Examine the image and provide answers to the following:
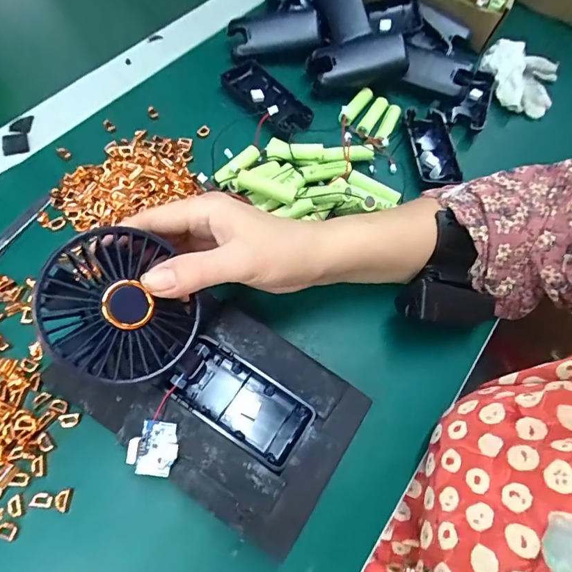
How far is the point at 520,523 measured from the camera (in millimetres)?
202

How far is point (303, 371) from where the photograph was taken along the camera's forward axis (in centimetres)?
28.2

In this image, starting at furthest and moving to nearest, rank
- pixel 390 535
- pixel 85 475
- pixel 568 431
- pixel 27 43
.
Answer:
1. pixel 27 43
2. pixel 390 535
3. pixel 85 475
4. pixel 568 431

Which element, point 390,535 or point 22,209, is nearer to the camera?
point 390,535

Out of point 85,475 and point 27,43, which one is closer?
point 85,475

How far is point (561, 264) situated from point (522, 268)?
1.01 inches

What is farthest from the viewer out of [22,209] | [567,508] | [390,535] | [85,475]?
[22,209]

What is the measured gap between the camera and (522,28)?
0.50 m

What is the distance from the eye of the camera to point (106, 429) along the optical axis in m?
0.27

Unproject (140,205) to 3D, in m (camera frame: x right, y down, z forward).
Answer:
(-0.120, -0.066, 0.344)

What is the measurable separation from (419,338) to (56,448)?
278 mm

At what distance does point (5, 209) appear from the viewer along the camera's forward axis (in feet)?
1.10

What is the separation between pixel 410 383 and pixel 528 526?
15.4 cm

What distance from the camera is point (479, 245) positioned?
11.87 inches

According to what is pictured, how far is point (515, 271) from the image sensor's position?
12.79 inches

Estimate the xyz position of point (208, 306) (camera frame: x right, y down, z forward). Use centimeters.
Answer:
(-5.5, 1.5, 29.0)

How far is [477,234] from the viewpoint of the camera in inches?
11.87

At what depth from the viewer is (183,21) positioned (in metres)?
0.46

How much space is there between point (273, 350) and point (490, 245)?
17.7 centimetres

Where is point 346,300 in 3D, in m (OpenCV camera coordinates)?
(0.048, 0.012, 0.329)

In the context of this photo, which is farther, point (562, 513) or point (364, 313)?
point (364, 313)

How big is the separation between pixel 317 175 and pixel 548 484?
28.4cm

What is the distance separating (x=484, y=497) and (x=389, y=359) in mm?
138
